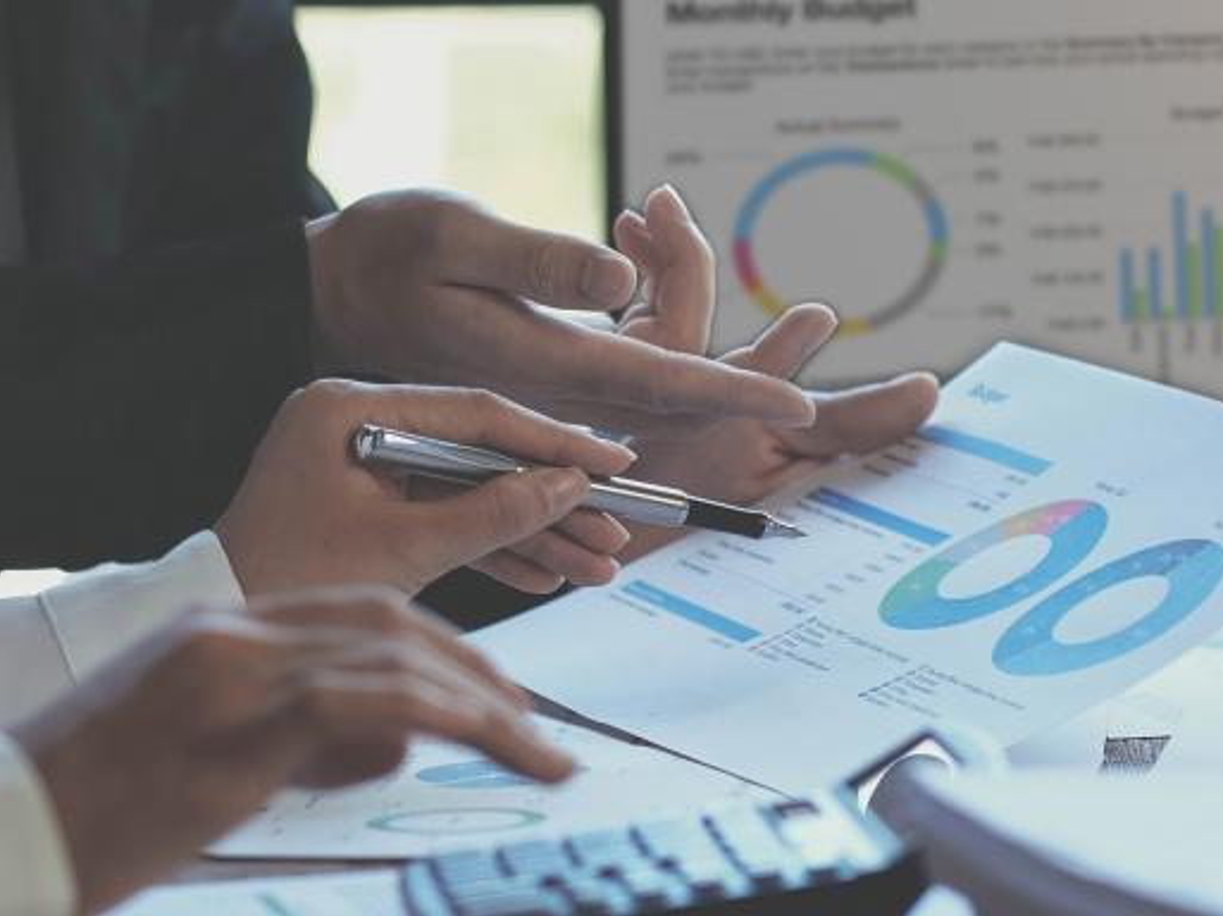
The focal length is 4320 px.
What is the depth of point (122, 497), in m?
1.416
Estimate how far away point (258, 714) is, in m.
0.911
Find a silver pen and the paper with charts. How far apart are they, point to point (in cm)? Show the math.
Silver pen: at (599, 499), depth ≈ 123.8 cm
Paper with charts: at (957, 573), depth ≈ 125.3 cm
Gap across the image ≈ 10.5 cm
Depth gap = 125.3 − 123.8 = 1.5 cm
Total distance = √(gap across the image² + depth gap²) = √(10.5² + 1.5²) = 10.6 cm
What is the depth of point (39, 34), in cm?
149.5
